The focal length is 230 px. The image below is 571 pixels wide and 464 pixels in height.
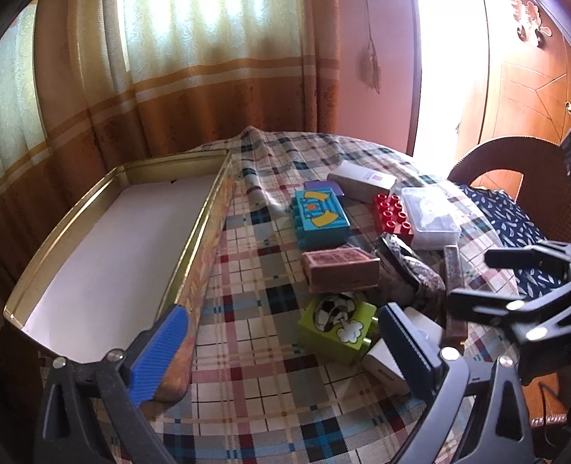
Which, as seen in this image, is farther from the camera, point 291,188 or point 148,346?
point 291,188

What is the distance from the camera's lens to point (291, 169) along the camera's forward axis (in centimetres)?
33.0

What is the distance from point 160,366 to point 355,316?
10.4cm

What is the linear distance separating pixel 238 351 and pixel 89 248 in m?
0.221

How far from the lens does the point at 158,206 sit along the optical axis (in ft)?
0.860

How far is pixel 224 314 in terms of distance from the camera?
16.2cm

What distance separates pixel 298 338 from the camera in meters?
0.134

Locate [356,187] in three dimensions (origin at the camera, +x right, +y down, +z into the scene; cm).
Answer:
(8.3, -5.2, 25.8)

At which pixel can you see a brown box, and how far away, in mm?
(341,271), 124 mm

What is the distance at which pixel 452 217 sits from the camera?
194mm

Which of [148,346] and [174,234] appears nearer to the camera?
[148,346]

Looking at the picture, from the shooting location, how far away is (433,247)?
193mm

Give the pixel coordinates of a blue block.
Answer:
[320,217]

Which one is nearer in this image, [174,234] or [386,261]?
[386,261]

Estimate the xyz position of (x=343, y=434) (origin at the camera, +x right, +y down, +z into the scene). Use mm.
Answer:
(33, 111, 88)

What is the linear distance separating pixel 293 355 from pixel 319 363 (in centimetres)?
1.8

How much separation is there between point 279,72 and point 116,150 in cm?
56.7

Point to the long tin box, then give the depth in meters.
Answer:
(199,223), 0.164 meters

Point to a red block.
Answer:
(394, 216)

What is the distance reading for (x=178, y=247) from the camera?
8.03 inches

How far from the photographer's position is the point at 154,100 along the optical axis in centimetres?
51.5

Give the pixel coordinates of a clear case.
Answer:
[430,217]

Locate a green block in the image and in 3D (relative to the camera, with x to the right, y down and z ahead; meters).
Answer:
(339,329), at (0.030, 0.054, 0.118)
